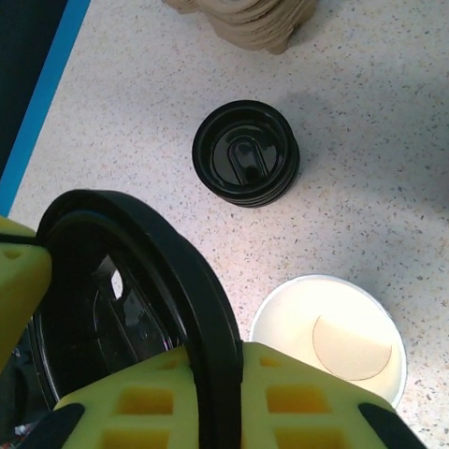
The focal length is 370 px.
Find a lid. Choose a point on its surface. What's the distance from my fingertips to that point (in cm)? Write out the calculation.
Where the fingertips would meet: at (219, 364), depth ≈ 9.3 cm
Lid: at (244, 150), depth ≈ 33.3 cm
Forward = object depth − fingertip depth = 33.3 − 9.3 = 24.0 cm
Right of the fingertips ≈ 2.7 cm
Down from the fingertips ≈ -10.6 cm
Distance = √(forward² + right² + down²) = √(24.0² + 2.7² + (-10.6)²) = 26.4 cm
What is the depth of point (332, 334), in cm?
30.5
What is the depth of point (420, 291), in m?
0.28
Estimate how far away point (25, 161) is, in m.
0.59
